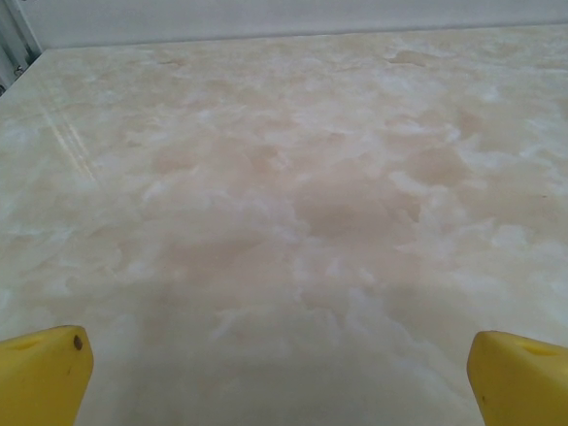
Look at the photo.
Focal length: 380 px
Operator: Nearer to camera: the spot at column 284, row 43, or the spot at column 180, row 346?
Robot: The spot at column 180, row 346
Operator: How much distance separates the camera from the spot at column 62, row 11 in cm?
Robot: 39.8 centimeters
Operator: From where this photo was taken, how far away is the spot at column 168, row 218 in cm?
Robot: 22.3 centimeters
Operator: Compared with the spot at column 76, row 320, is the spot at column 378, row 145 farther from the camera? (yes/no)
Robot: Yes
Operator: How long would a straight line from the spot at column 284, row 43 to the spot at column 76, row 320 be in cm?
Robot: 30.5 centimeters
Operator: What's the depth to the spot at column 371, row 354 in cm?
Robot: 16.4 centimeters
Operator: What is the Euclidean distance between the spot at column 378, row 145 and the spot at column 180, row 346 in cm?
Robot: 17.5 centimeters
